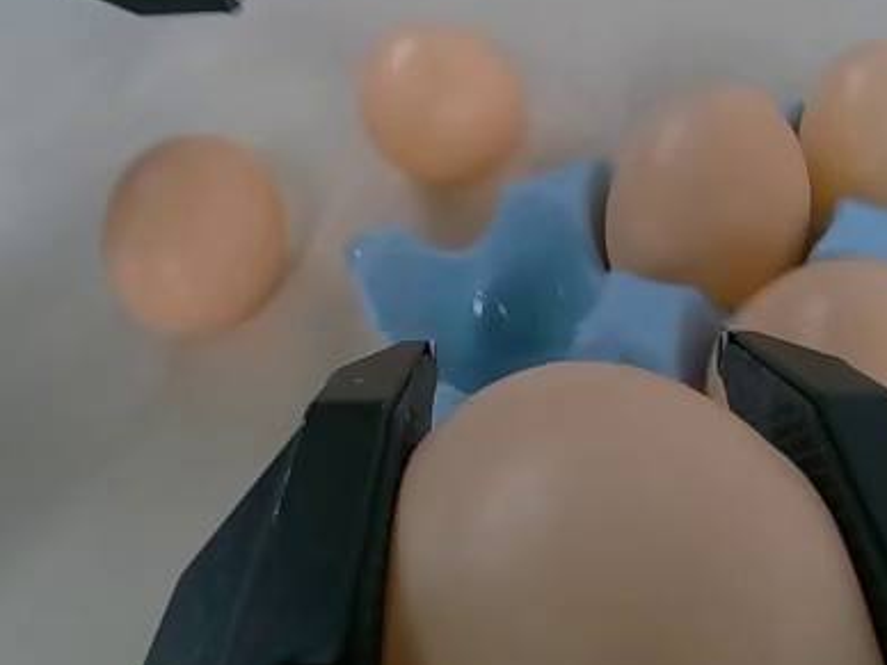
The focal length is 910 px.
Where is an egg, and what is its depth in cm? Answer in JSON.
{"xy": [629, 643], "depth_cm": 6.1}
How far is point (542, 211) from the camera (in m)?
0.18
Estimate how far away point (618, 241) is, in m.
0.18
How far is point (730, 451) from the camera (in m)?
0.07
